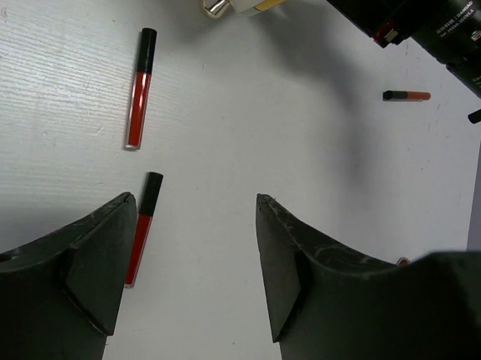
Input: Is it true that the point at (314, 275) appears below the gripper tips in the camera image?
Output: yes
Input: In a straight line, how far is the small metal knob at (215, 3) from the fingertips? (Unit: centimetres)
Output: 21.9 centimeters
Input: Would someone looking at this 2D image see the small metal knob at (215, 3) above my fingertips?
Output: yes
